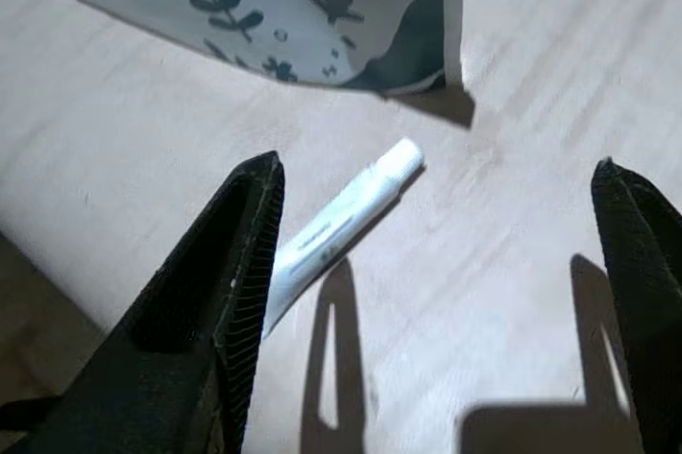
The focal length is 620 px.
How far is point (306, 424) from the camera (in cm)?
16.8
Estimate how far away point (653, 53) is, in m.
0.195
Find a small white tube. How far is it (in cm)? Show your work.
Pixel: (337, 227)
Edge pixels: (313, 217), (347, 249)
Span in the image = √((347 - 313)² + (249 - 217)²) = 47 px
Physical span ≈ 1.3 cm
Distance = focal length × physical span / span in the image = 620 × 1.3 / 47 = 17.1 cm
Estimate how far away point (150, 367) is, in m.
0.070
